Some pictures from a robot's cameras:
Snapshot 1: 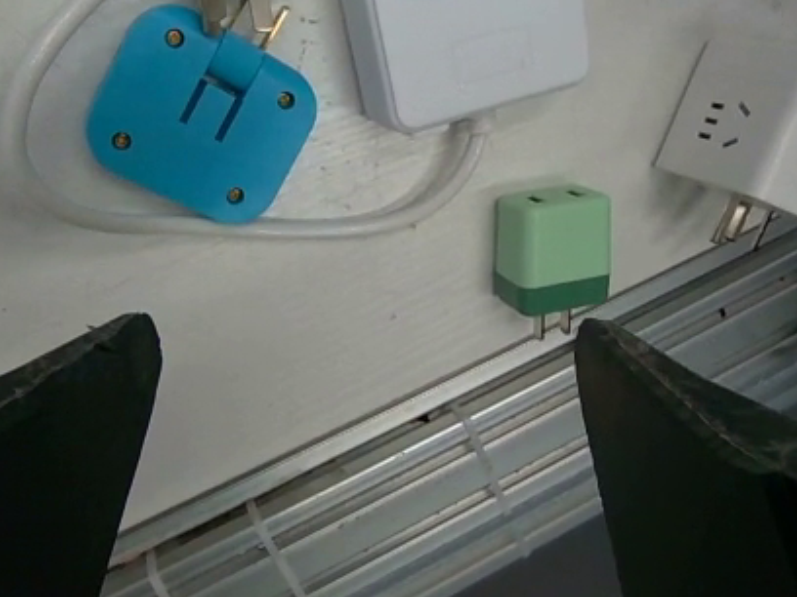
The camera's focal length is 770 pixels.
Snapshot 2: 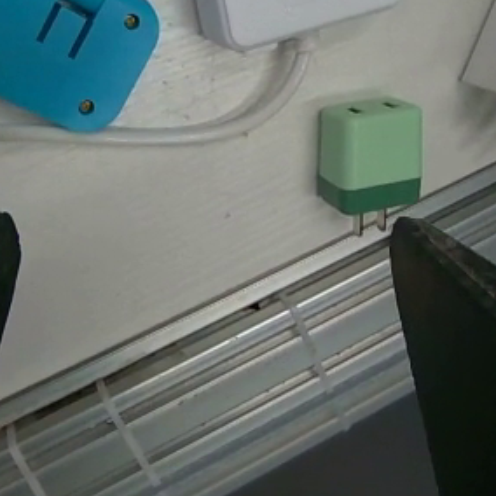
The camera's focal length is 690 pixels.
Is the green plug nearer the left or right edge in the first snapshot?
right
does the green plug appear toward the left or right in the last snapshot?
right
